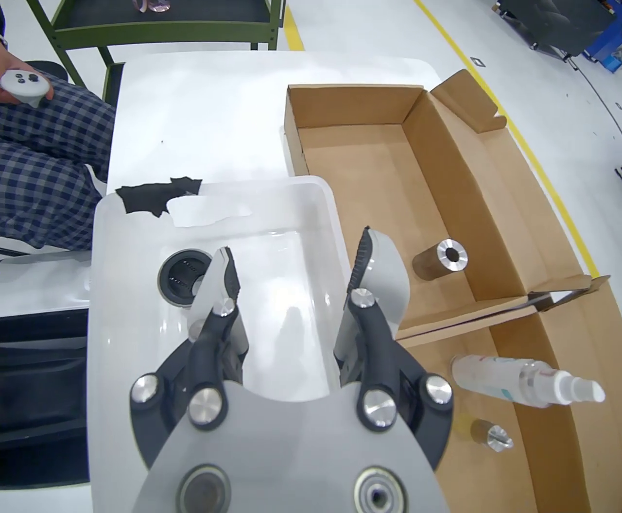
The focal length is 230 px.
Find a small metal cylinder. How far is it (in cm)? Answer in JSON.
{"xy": [448, 257], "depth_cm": 27.1}
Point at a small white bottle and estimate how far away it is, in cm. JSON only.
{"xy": [526, 382], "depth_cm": 17.9}
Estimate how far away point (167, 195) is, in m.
0.20
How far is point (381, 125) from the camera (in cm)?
38.3
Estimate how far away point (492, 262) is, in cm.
27.1
